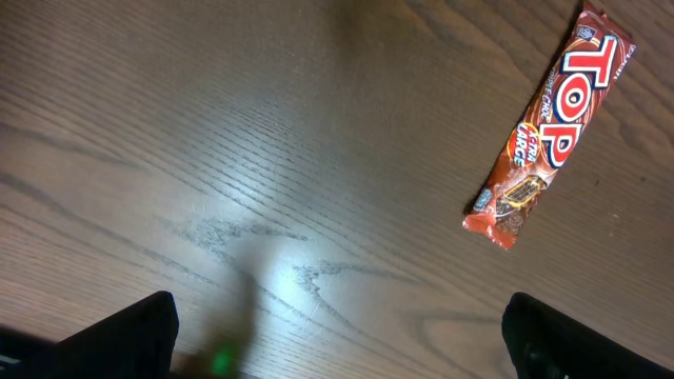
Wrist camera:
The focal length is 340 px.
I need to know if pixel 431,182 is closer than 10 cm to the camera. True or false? False.
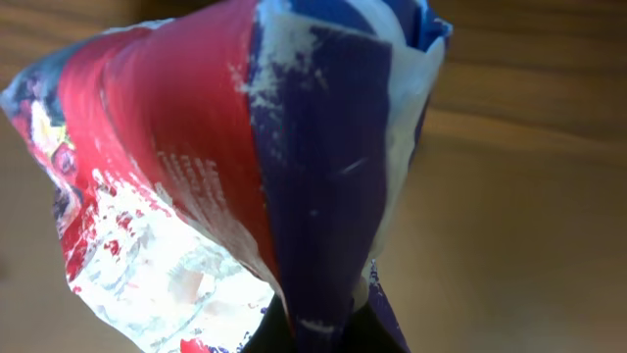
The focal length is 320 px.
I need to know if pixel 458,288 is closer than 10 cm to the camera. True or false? False.
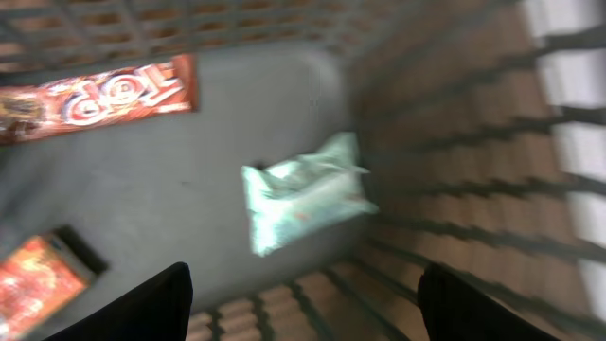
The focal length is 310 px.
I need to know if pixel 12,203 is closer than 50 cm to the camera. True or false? True.
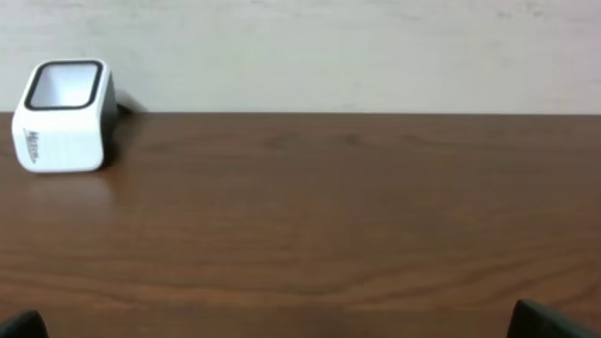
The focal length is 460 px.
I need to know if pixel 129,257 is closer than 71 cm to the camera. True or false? True.
